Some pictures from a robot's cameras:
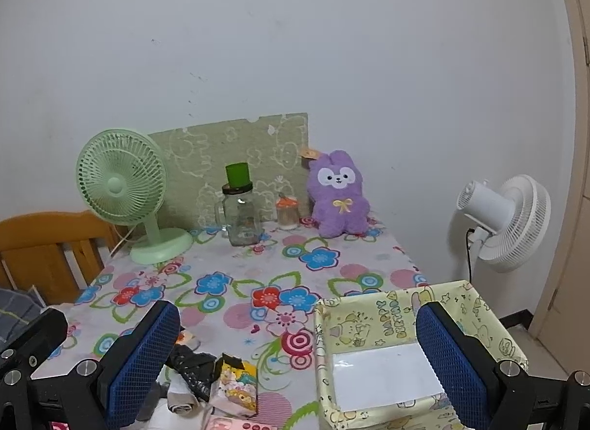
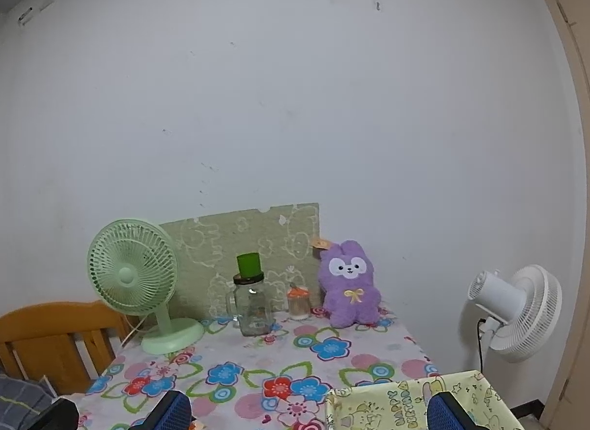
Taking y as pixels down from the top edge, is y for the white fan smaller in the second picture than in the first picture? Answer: no
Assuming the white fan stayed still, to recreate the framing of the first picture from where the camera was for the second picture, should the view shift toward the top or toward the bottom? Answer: toward the bottom
